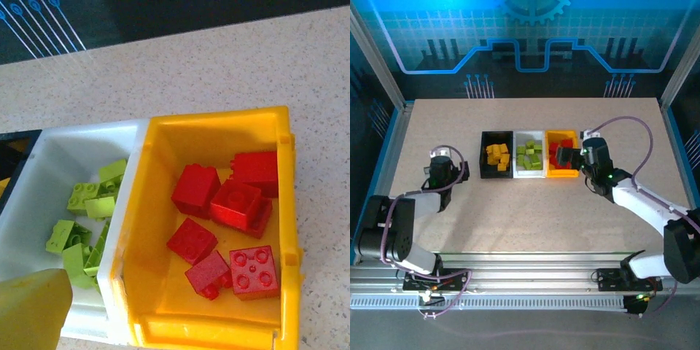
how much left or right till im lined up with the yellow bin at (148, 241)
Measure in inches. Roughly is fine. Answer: left 2
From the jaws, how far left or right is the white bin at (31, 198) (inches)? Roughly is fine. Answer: left 6
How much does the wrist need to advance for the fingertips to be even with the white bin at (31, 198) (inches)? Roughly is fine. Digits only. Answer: 6
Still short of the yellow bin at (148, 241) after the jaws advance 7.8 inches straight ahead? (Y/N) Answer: N
